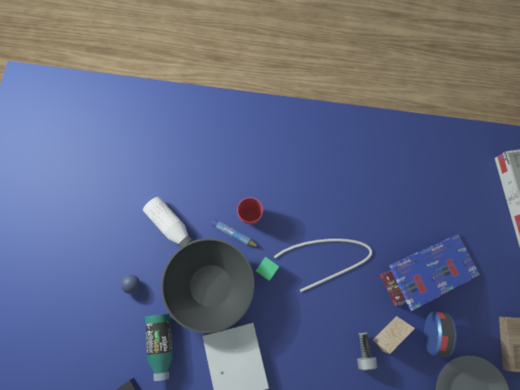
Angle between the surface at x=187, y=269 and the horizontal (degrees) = 49
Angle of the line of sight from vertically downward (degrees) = 14
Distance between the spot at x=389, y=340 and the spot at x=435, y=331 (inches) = 3.6
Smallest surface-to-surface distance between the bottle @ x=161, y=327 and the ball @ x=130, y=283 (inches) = 2.2
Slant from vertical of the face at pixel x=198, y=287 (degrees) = 90
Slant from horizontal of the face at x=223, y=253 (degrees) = 53
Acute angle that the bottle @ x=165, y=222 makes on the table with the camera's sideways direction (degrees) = 47
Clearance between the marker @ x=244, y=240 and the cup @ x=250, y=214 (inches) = 0.9
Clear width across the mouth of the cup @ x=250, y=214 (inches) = 2.0
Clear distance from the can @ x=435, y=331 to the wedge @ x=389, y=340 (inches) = 1.4
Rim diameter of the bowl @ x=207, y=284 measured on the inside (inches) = 7.1
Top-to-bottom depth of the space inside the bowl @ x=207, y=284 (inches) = 2.4
